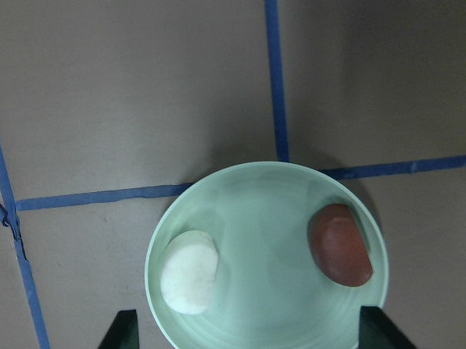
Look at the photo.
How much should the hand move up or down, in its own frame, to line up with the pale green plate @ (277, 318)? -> 0.080 meters down
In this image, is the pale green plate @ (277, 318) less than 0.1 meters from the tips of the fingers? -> no
